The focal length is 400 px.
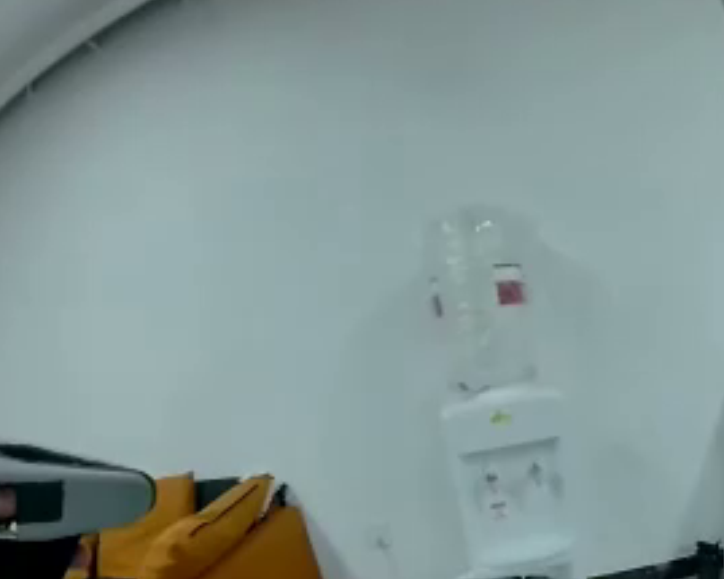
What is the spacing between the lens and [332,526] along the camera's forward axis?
1444 mm

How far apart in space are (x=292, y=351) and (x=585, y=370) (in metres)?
1.032

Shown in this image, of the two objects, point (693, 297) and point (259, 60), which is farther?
point (259, 60)

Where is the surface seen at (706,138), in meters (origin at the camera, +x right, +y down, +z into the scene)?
(1.144, -0.619, 1.101)

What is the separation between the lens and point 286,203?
1.586m

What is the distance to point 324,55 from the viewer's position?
1.611 m

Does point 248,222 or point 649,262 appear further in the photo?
point 248,222

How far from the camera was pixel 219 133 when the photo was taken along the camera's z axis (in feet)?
5.675

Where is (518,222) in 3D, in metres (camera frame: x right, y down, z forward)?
(0.405, -0.194, 1.058)

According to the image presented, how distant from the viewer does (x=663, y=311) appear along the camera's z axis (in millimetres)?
1097

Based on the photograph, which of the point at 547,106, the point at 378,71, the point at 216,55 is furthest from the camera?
the point at 216,55

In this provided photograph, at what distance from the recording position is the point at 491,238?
1050 mm

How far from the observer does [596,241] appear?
47.23 inches

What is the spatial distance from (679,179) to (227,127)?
5.597ft

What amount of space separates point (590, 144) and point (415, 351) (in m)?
0.934

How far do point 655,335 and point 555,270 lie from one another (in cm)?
41.0

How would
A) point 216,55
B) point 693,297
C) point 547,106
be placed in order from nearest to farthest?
1. point 693,297
2. point 547,106
3. point 216,55

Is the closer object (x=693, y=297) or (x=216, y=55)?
(x=693, y=297)

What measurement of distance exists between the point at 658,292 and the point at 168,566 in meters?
1.644

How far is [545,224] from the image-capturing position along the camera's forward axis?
1263 millimetres

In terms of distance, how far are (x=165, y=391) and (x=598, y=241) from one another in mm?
1754

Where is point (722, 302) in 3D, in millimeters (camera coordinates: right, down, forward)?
(1190, -12, 1024)

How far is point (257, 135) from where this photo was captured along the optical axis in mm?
1664
